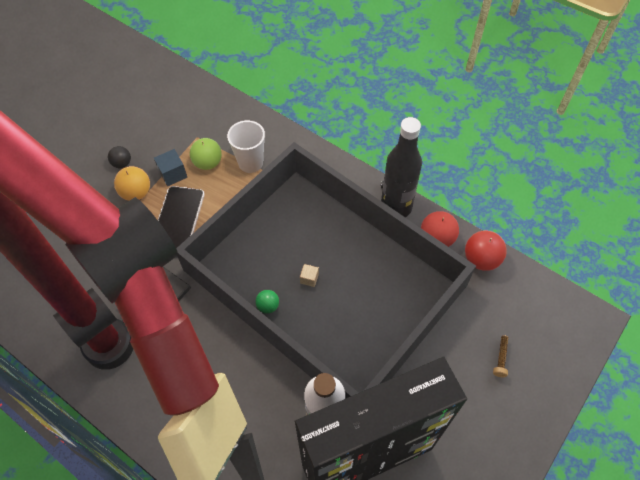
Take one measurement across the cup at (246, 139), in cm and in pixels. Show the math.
Actual size ~ 9.6 cm
Edge pixels: (246, 121), (246, 172)
Size in the image = 172 - 121 = 51 px
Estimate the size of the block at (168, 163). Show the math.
Actual size ~ 5.6 cm
Edge pixels: (164, 153), (177, 181)
Size in the image = sqrt((177 - 164)**2 + (181 - 153)**2) = 31 px
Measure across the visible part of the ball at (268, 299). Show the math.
Actual size ~ 4.0 cm
Edge pixels: (259, 310), (275, 293)
Size in the image = sqrt((275 - 259)**2 + (310 - 293)**2) = 23 px
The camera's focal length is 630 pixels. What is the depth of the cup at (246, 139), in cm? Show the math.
Distance from the camera = focal length * actual size / size in the image = 630 * 9.6 / 51 = 118.6 cm
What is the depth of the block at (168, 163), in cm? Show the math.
Distance from the camera = focal length * actual size / size in the image = 630 * 5.6 / 31 = 113.8 cm
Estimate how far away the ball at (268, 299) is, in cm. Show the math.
Distance from the camera = focal length * actual size / size in the image = 630 * 4.0 / 23 = 109.6 cm
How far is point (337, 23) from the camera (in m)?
2.57
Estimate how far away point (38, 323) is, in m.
1.07
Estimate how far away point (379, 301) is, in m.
1.08
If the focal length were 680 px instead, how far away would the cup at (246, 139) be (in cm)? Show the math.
Distance from the camera = focal length * actual size / size in the image = 680 * 9.6 / 51 = 128.0 cm
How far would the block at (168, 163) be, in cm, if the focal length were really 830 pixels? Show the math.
Distance from the camera = focal length * actual size / size in the image = 830 * 5.6 / 31 = 149.9 cm
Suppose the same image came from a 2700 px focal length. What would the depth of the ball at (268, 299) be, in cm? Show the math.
Distance from the camera = focal length * actual size / size in the image = 2700 * 4.0 / 23 = 469.6 cm
